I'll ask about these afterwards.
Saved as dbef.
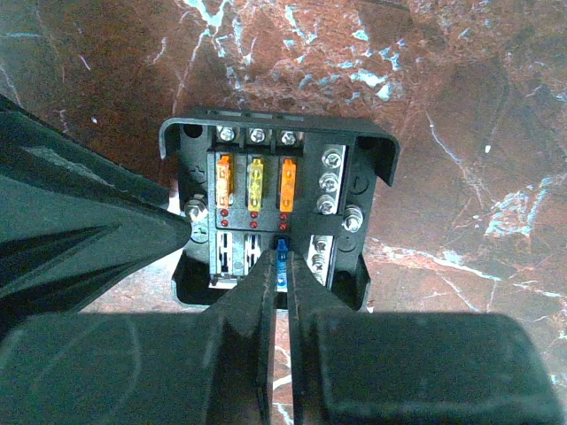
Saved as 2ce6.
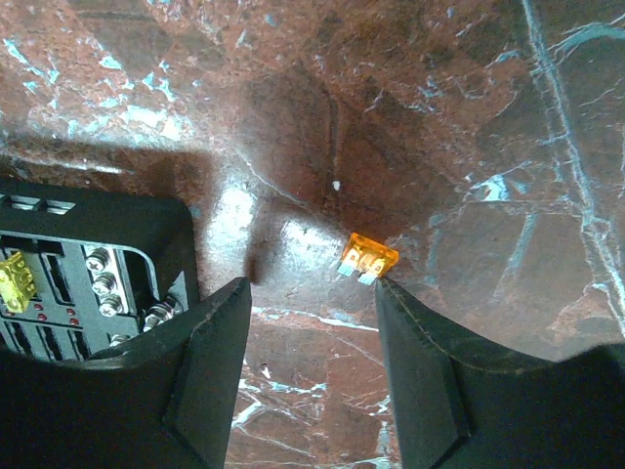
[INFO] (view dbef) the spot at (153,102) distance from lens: 14.9 cm
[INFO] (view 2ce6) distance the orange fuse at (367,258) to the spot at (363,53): 6.8 cm
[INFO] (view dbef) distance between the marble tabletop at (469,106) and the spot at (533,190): 5.7 cm
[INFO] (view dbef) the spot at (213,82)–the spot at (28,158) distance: 7.9 cm
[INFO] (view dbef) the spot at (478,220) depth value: 17.6 cm
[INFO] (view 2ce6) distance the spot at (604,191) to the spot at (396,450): 16.7 cm
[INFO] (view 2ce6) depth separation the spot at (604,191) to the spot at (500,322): 3.3 cm
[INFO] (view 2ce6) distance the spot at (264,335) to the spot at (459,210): 9.8 cm
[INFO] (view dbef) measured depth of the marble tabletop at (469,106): 15.1 cm
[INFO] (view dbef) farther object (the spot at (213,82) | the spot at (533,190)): The spot at (533,190)
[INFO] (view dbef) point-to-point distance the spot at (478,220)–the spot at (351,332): 16.3 cm
